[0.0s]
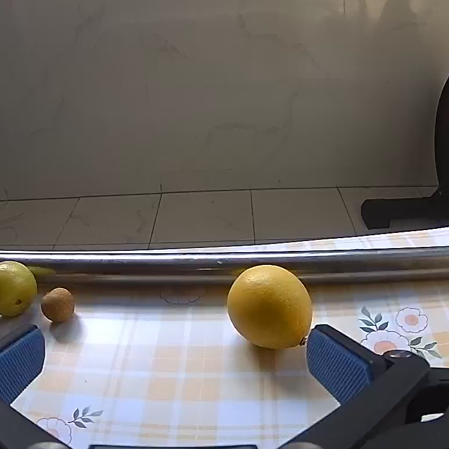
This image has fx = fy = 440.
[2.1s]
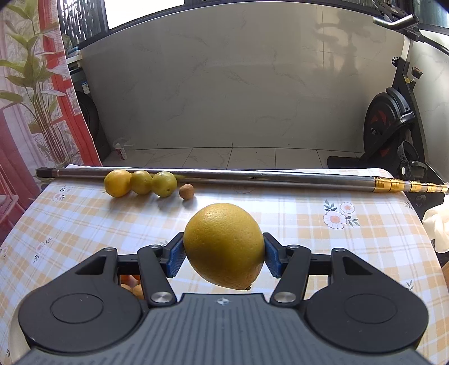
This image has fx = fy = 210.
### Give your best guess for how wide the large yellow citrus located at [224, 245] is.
0.048 metres.

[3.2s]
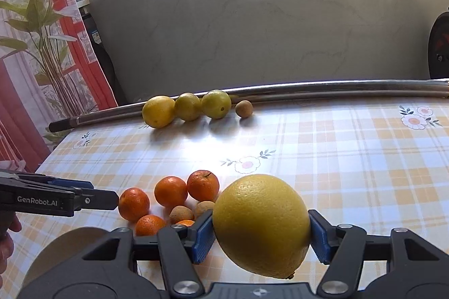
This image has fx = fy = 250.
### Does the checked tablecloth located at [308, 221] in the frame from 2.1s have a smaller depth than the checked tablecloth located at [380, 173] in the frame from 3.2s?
Nope.

